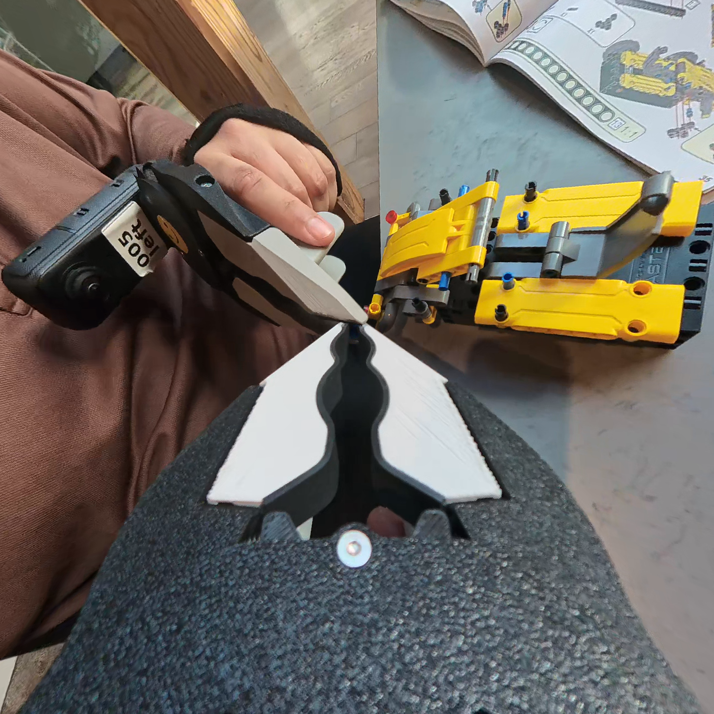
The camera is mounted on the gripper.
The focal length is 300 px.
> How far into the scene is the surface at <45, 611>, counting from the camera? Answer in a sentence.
The distance from the camera to the surface at <45, 611> comes out to 18.1 centimeters.
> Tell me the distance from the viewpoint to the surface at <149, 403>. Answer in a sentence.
The distance between the lens and the surface at <149, 403> is 21.3 centimeters.
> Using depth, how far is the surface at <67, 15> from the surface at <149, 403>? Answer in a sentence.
Measured point to point, the surface at <67, 15> and the surface at <149, 403> are 459.5 centimeters apart.
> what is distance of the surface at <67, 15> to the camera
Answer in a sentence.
The surface at <67, 15> lies at roughly 265.1 centimeters from the camera.
